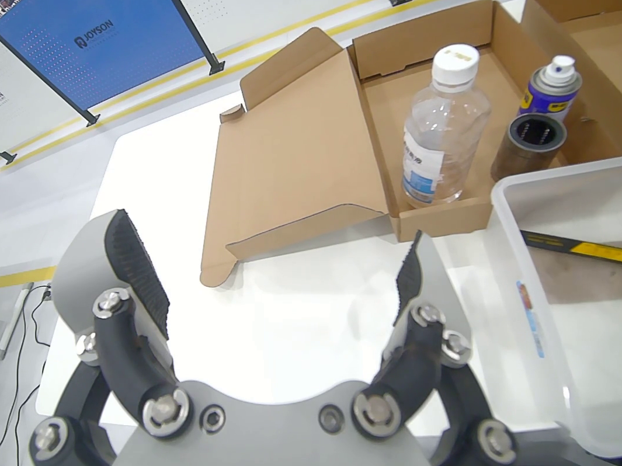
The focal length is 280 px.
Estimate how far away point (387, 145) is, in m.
0.40
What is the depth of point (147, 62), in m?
2.35
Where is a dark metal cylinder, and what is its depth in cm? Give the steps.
Location: (533, 139)
Edge pixels: (503, 140), (551, 161)
Span in the image = sqrt((551 - 503)^2 + (161 - 140)^2) = 52 px
Real span ≈ 4.9 cm
Distance from the camera = focal length * real span / span in the image = 280 * 4.9 / 52 = 26.4 cm
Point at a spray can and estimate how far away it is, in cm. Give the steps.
Location: (554, 85)
Edge pixels: (543, 114), (565, 55)
Span in the image = sqrt((565 - 543)^2 + (114 - 55)^2) = 63 px
Real span ≈ 5.4 cm
Distance from the camera = focal length * real span / span in the image = 280 * 5.4 / 63 = 24.0 cm
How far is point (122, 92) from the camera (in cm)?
259.0
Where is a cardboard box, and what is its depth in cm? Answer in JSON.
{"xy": [310, 162], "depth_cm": 37.9}
